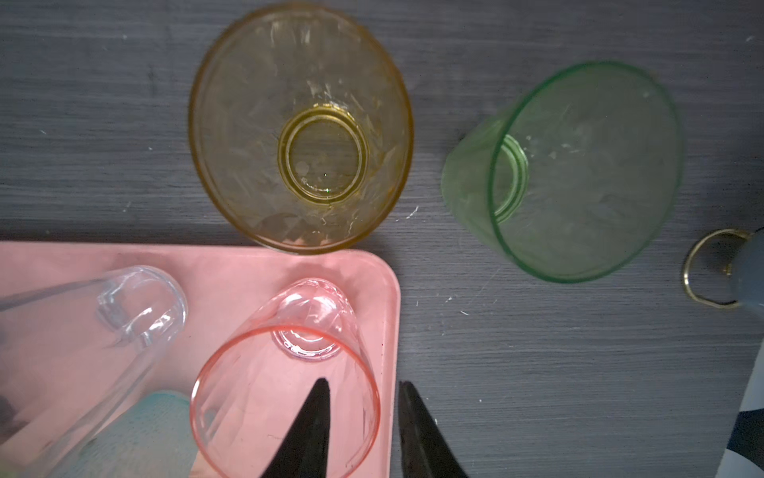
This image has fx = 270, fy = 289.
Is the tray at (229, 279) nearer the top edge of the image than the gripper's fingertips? yes
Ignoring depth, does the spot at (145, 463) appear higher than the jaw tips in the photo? no
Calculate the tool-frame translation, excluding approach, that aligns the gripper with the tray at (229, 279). 99 mm left, then 26 mm down
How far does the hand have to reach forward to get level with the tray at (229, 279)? 105 mm
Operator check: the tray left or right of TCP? left
